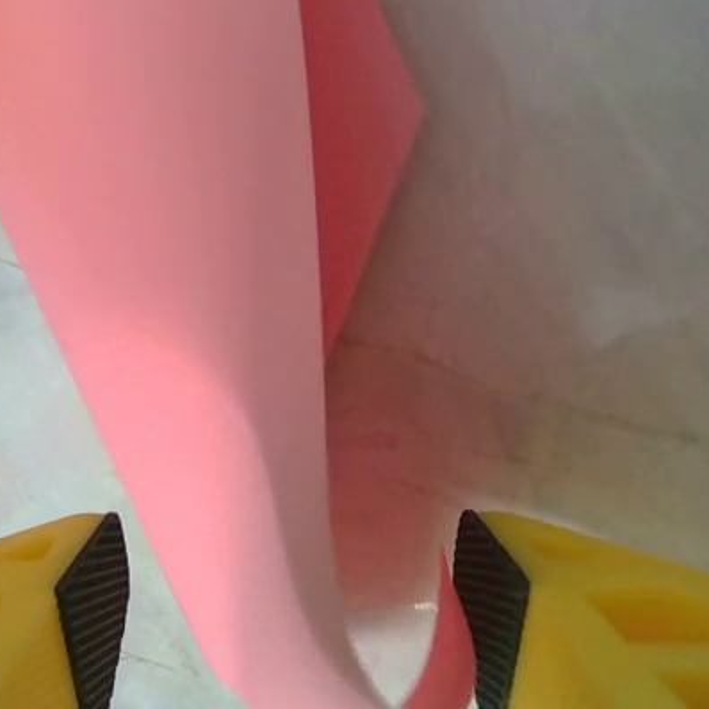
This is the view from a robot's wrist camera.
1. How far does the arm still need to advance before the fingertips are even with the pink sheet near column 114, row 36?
1.7 inches.
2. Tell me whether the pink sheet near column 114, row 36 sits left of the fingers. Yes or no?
Yes.
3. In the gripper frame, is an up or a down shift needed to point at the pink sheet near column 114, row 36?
Up.
